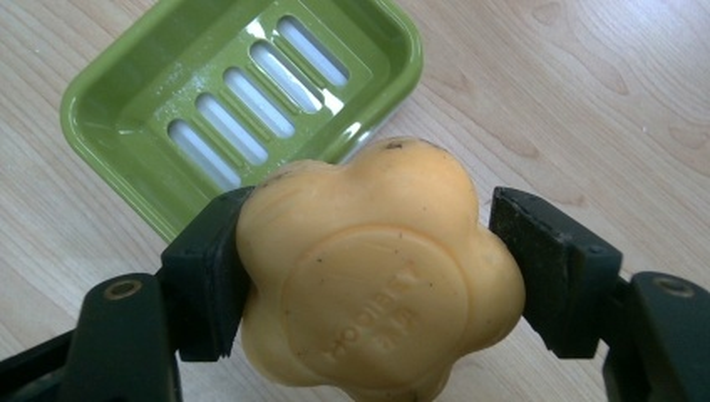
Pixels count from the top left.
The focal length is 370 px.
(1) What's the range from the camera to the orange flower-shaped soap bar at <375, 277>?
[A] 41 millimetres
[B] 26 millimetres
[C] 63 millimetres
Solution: C
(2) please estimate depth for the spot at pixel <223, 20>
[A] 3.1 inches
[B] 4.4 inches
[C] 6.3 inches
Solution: C
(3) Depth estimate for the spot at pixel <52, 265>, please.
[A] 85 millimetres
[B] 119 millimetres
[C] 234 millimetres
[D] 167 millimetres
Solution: D
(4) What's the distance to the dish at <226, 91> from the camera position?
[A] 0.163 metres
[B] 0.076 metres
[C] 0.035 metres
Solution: A
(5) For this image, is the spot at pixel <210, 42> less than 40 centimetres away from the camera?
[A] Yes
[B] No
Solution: A
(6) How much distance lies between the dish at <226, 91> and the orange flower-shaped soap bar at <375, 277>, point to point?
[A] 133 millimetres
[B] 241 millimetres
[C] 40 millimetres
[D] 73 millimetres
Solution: A
